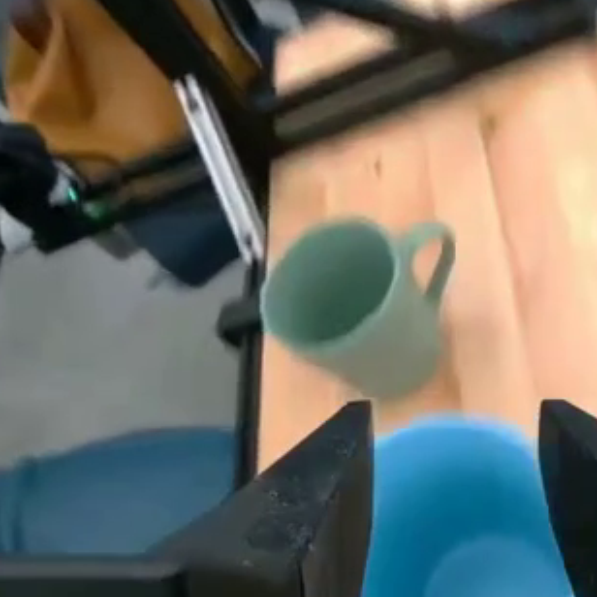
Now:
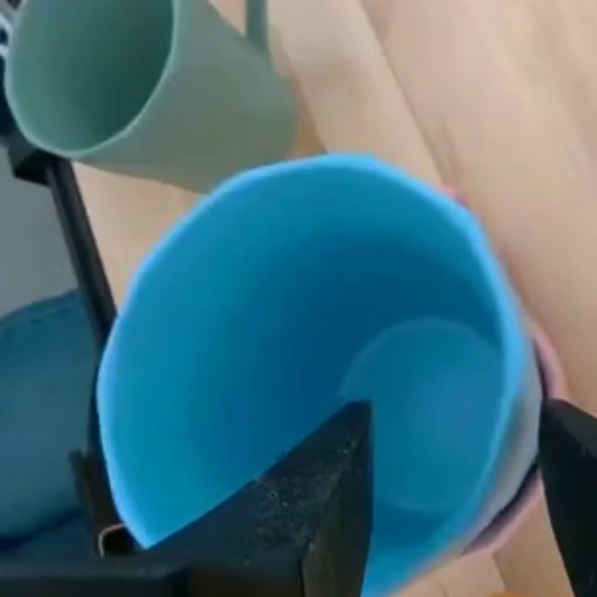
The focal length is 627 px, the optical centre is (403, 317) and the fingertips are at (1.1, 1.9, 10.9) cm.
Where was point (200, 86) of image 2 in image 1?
[393, 325]
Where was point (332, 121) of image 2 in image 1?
[468, 364]
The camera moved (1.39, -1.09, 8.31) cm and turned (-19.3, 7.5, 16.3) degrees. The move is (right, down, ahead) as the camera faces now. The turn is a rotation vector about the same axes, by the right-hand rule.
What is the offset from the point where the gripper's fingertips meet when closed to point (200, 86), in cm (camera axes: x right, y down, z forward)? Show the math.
In image 1: (393, 325)
Lens distortion: small
Corrected for the turn = (393, 325) rotated by (19.3, -7.5, -16.3) degrees = (279, 123)
Shift in x = 279 - 200 = 79 px
Pixels from centre = 279 - 403 = -124 px
Depth = (focal length * move right - pixels from centre * move ahead) / shift = (627 * 1.39 - (-124) * 8.31) / 79 = (871.53 - (-1030.44)) / 79 = 1901.97 / 79 = 24.1 cm
Right of the camera = (x - centre x) * depth / focal length = (200 - 403) * 24.1 / 627 = -7.8 cm
Down from the camera = (y - centre y) * depth / focal length = (86 - 317) * 24.1 / 627 = -8.9 cm
Offset = (right, down, depth) - fingertips = (-7.8, -8.9, 24.1) - (1.1, 1.9, 10.9) = (-8.9, -10.8, 13.2) cm
Between the fingers? no
